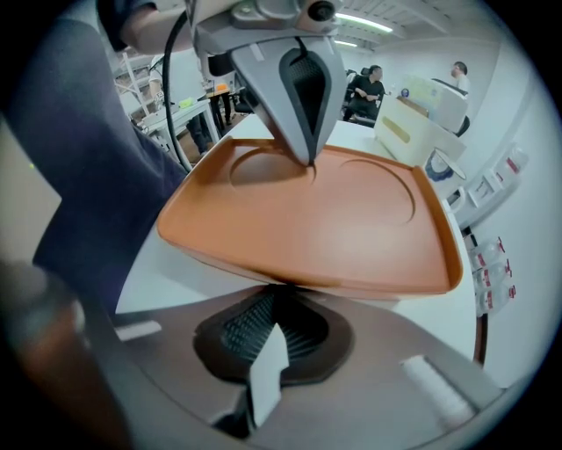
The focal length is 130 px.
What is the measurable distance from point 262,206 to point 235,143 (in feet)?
0.335

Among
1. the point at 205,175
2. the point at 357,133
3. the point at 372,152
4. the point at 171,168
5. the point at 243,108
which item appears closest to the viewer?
the point at 205,175

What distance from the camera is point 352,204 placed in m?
0.097

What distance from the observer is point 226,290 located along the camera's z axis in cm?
12.8

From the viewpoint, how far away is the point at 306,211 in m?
0.095

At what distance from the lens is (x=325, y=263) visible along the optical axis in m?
0.075

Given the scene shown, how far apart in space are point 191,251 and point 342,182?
0.444 feet

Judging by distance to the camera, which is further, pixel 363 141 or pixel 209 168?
pixel 363 141

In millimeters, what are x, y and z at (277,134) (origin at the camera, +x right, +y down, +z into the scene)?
(-1, -71, 97)

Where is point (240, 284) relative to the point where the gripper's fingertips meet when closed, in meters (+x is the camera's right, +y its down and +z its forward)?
(-0.035, 0.015, 0.024)

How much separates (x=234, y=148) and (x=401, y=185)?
192 millimetres

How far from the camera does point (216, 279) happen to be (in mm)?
133

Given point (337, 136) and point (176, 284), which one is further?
point (337, 136)

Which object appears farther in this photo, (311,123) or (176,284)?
(176,284)

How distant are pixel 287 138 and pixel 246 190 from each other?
5.4 cm

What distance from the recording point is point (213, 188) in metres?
0.110

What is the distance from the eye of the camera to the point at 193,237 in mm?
85

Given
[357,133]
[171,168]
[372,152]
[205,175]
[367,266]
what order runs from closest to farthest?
1. [367,266]
2. [205,175]
3. [171,168]
4. [372,152]
5. [357,133]

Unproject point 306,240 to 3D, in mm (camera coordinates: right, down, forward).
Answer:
(17, 13, 83)

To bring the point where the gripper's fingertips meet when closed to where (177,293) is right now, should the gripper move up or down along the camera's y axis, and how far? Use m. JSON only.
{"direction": "down", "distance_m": 0.035}

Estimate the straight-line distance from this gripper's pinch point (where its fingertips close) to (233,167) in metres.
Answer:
0.115

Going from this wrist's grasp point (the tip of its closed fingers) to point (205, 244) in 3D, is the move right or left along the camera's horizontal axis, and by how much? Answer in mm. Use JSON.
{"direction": "left", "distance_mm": 44}

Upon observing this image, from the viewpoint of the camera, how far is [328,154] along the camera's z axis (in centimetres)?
13.1

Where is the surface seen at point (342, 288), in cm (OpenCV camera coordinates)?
(3.8, 4.2, 7.2)

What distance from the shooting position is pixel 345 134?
322 millimetres

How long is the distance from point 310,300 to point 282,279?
26 mm
